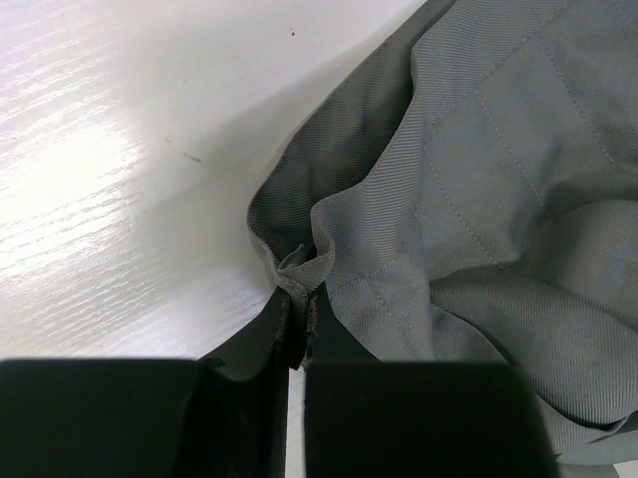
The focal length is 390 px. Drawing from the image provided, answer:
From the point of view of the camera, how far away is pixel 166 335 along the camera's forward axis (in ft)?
0.558

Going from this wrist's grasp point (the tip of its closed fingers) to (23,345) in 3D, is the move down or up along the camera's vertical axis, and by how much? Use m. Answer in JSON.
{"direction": "down", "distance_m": 0.024}

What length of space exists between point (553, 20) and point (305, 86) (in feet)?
0.439

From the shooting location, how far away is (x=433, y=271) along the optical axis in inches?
7.94

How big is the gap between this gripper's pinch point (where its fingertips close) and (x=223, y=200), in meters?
0.050

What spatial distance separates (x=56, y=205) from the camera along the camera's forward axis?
144 mm

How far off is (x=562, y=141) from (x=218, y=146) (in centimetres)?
17.9

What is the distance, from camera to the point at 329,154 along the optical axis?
174mm

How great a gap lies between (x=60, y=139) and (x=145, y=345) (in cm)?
8.8

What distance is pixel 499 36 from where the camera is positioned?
0.186m

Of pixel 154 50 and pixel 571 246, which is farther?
pixel 571 246

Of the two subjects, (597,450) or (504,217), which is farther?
(597,450)

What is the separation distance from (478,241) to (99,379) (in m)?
0.199

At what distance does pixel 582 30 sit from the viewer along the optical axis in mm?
197

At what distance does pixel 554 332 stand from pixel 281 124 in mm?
164

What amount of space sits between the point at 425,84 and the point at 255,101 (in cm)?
7.6

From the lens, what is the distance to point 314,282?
13.6 centimetres

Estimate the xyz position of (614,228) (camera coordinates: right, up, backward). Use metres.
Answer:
(0.153, 0.007, -0.200)

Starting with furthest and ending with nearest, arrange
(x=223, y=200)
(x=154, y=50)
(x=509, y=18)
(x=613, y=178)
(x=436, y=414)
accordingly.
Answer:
(x=613, y=178), (x=509, y=18), (x=223, y=200), (x=154, y=50), (x=436, y=414)

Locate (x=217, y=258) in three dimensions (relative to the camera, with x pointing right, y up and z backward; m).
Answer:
(-0.044, -0.007, -0.169)

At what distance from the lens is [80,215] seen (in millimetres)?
147

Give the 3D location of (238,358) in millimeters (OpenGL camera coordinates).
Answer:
(-16, -23, -77)

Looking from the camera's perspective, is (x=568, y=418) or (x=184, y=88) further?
(x=568, y=418)

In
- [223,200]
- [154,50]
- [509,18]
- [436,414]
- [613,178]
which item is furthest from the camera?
[613,178]

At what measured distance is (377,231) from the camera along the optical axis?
0.165 meters

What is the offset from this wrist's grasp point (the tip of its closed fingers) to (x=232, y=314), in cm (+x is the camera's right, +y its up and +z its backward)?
(-3.3, -1.6, -2.9)

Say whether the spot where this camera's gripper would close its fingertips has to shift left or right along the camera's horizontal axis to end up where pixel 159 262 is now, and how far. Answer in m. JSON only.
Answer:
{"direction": "left", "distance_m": 0.060}
